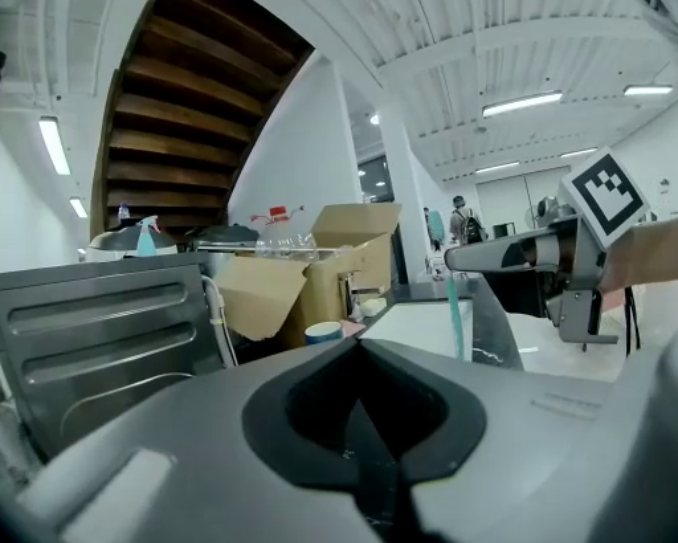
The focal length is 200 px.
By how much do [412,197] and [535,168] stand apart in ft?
13.622

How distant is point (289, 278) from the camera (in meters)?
0.562

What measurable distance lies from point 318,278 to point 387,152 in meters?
1.816

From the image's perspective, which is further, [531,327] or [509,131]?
[509,131]

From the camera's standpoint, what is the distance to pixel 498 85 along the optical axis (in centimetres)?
139.4

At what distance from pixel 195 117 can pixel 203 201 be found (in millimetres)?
856

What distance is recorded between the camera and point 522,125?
2083mm

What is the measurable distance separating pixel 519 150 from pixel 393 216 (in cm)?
459.0

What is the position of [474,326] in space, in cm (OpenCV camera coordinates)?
(32.5, 14.2, 42.3)

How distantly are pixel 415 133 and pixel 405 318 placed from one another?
3.265 meters

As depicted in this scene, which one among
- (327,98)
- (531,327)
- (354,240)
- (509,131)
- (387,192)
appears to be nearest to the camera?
(354,240)

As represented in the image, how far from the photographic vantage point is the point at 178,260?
0.398m

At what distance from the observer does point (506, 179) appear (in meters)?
3.432

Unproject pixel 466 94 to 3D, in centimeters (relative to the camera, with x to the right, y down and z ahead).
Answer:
(162.2, -224.2, 167.2)

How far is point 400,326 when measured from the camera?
0.576 metres

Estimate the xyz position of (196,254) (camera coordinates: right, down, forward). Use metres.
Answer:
(-0.345, -0.032, 0.435)

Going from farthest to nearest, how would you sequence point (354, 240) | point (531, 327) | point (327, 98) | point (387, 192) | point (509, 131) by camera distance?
1. point (387, 192)
2. point (509, 131)
3. point (531, 327)
4. point (327, 98)
5. point (354, 240)

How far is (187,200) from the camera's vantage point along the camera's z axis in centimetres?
162.5

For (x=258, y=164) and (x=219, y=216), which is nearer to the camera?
(x=258, y=164)

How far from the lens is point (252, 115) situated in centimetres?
133.5

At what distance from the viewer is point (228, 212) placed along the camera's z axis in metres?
2.124

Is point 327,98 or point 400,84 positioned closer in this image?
point 327,98

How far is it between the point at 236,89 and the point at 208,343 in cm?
179.1
